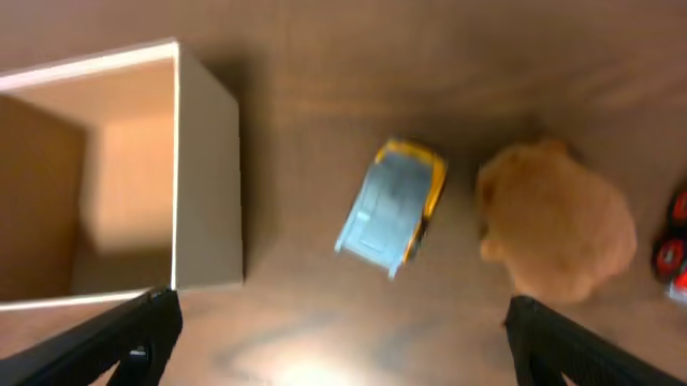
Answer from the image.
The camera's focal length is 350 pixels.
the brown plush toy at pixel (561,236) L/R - right
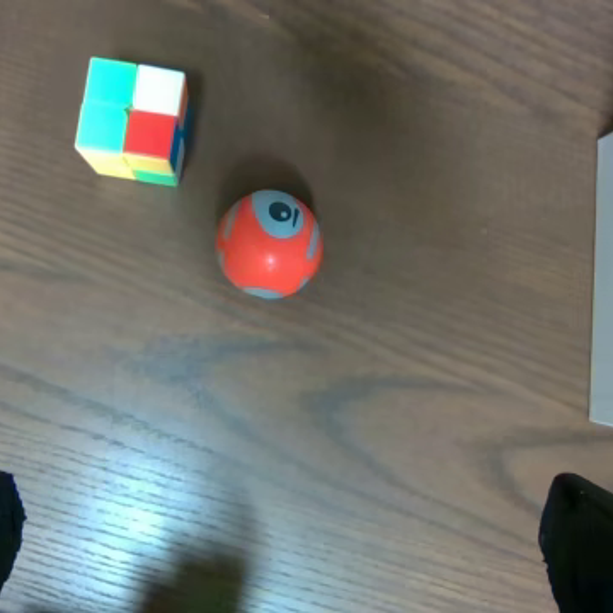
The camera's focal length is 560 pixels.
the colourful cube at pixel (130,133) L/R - left
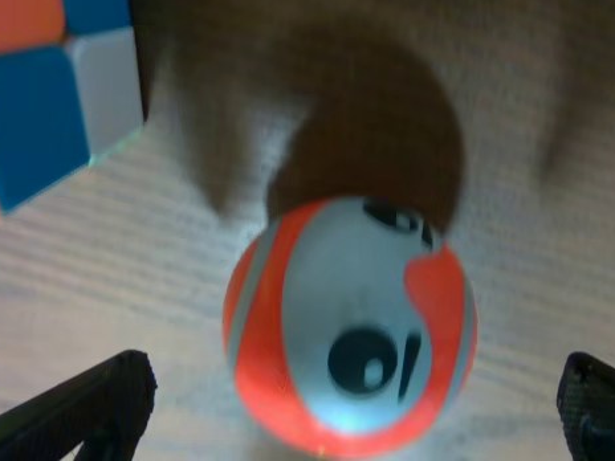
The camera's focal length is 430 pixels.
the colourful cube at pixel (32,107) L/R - left
